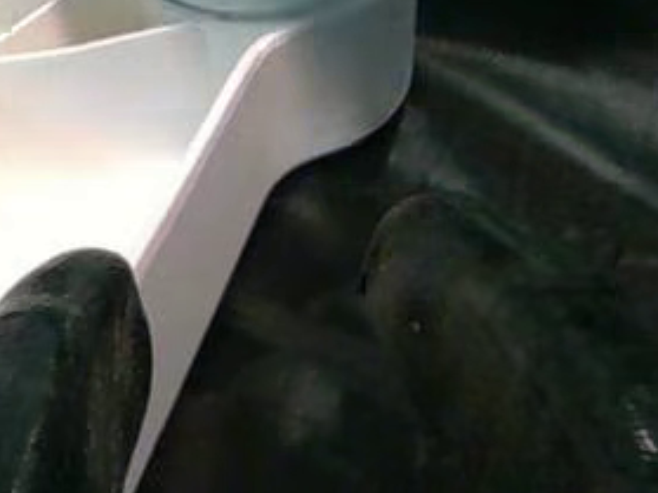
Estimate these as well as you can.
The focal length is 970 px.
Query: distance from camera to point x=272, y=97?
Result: roughly 7.0 inches
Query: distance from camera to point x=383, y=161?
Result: roughly 8.2 inches
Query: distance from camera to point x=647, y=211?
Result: roughly 7.6 inches
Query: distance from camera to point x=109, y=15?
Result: roughly 7.6 inches
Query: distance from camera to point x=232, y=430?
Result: roughly 6.6 inches
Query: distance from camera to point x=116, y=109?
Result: roughly 7.2 inches
